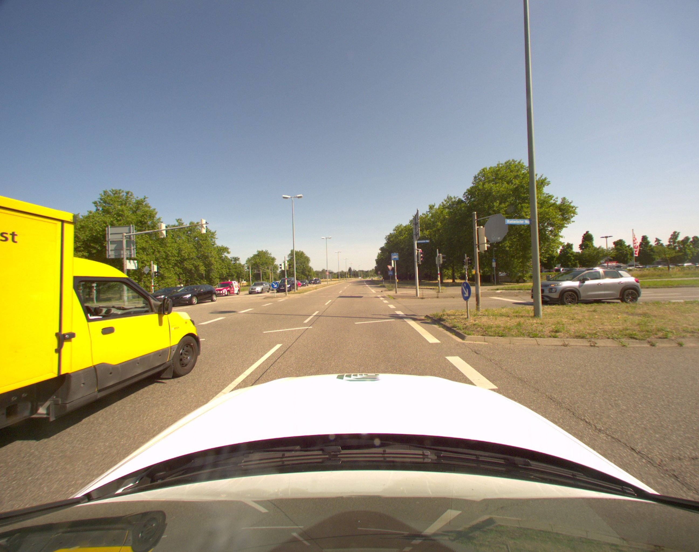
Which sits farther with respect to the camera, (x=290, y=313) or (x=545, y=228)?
(x=545, y=228)

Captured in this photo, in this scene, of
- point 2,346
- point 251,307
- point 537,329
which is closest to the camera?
point 2,346

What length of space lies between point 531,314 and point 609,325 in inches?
73.3

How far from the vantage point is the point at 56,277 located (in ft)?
8.04

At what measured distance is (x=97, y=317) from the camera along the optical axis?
128 inches

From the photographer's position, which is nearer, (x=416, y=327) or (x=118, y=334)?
(x=118, y=334)

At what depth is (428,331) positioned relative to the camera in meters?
7.08

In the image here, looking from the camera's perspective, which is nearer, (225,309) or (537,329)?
(537,329)

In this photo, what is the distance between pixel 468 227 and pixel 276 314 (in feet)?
108

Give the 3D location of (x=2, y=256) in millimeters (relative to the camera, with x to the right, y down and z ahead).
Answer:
(-2682, -130, 1991)

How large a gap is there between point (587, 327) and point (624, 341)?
3.13ft

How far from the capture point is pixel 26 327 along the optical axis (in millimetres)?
2200

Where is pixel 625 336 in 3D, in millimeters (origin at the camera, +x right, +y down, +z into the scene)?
(5698, 1282, 5500)

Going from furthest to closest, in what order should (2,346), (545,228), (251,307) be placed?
(545,228), (251,307), (2,346)

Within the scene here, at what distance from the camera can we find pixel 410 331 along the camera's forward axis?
705 cm

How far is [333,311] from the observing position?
457 inches

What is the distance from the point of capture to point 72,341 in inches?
100

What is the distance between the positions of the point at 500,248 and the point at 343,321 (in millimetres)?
29605

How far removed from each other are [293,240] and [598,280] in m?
24.0

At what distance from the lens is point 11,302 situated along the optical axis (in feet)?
6.59

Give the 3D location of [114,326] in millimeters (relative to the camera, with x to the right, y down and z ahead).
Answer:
(-2756, 587, 3004)

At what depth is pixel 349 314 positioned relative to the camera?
10.9 metres

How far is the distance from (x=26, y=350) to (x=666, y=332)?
1019 centimetres
